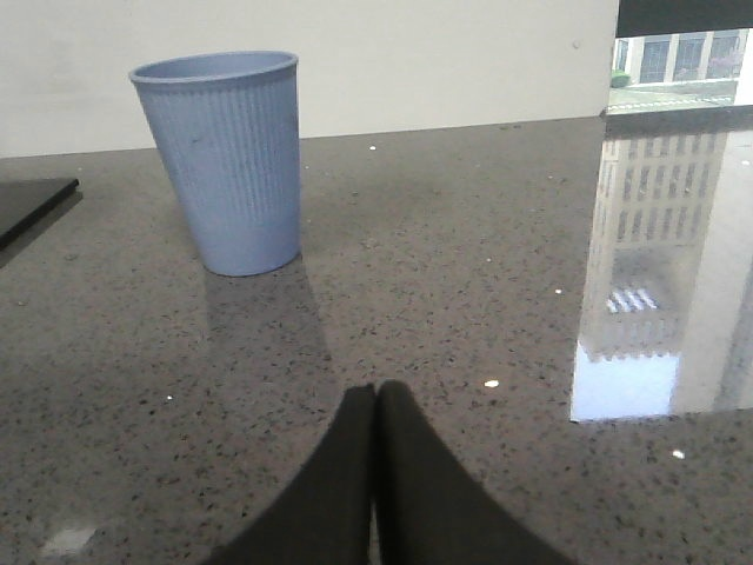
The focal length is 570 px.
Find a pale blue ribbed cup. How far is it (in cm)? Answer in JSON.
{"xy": [220, 111], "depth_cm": 26.3}
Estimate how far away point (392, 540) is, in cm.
8.2
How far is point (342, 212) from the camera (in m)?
0.393
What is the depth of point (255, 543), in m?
0.065
